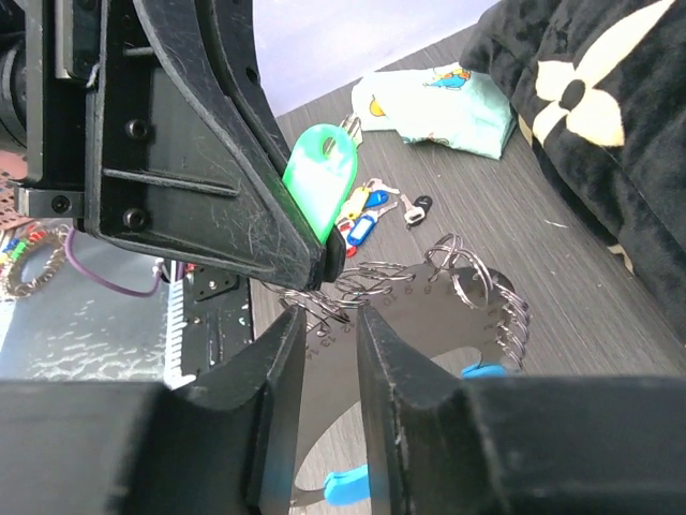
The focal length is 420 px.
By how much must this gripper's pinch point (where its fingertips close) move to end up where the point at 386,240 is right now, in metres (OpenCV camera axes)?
(0.064, -0.045, 0.380)

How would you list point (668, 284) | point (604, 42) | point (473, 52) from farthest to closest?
point (473, 52)
point (604, 42)
point (668, 284)

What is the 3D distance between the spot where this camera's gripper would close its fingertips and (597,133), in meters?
0.309

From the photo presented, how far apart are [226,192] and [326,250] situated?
0.035 meters

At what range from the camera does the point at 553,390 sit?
0.112 feet

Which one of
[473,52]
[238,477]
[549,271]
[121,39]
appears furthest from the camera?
[473,52]

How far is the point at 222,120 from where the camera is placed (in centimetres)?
12.2

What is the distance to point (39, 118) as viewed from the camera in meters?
0.134

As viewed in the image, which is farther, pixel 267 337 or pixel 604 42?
pixel 604 42

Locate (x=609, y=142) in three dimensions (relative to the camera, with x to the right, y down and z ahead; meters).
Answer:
(0.215, -0.095, 0.329)

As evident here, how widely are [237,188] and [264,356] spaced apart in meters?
0.055

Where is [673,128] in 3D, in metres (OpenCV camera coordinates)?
(0.228, -0.091, 0.283)

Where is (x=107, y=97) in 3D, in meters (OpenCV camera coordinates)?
(-0.072, -0.052, 0.131)

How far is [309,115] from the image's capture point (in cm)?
73.6

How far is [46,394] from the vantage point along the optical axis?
34 millimetres

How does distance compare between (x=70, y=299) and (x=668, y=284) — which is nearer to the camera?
(x=668, y=284)

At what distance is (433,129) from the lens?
0.557 m

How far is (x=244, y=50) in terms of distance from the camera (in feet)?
0.496

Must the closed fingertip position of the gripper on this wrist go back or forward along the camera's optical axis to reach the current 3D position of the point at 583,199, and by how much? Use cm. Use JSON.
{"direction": "forward", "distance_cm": 19.5}

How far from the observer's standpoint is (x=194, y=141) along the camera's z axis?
133mm

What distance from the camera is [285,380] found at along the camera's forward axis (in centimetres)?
9.8

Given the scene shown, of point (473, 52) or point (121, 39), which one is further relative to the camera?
point (473, 52)

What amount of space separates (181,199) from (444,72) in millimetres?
587

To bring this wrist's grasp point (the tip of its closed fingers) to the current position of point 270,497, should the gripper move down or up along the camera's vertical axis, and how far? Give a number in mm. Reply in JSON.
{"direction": "down", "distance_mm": 27}

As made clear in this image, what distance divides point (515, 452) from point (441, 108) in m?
0.597

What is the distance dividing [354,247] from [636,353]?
31.2 centimetres

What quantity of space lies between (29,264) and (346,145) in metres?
0.910
